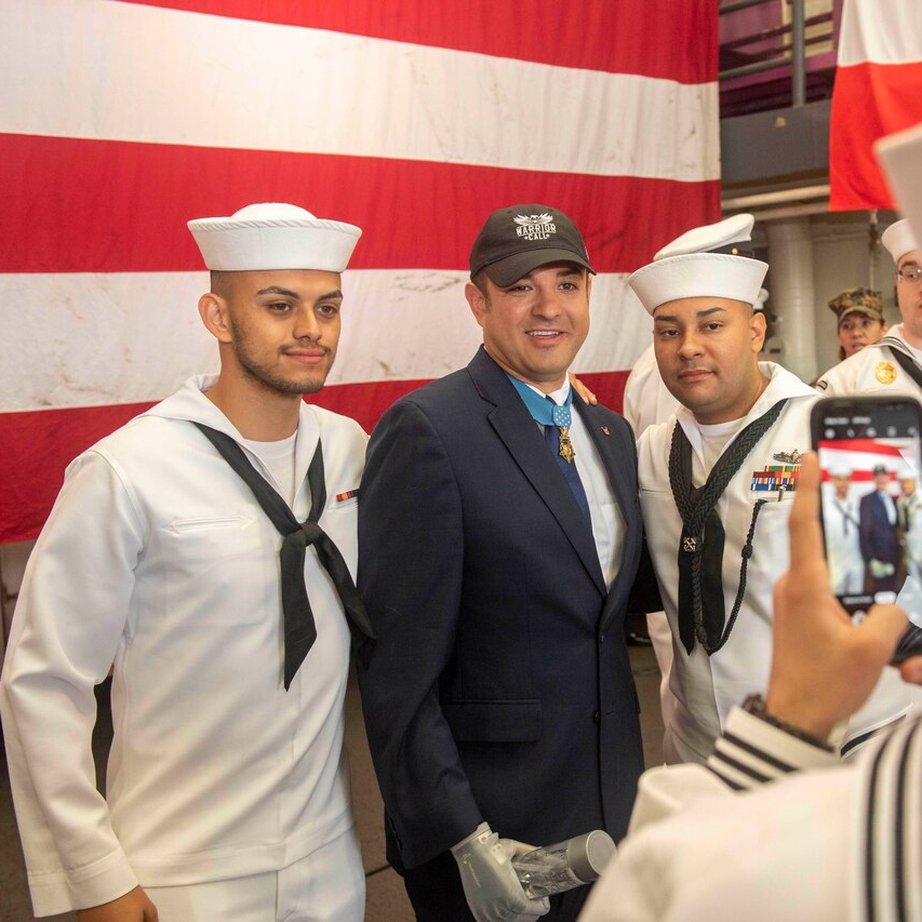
Q: Please tell me the depth of the black baseball cap seen at [525, 242] as seen from the camera.
A: 2.1 m.
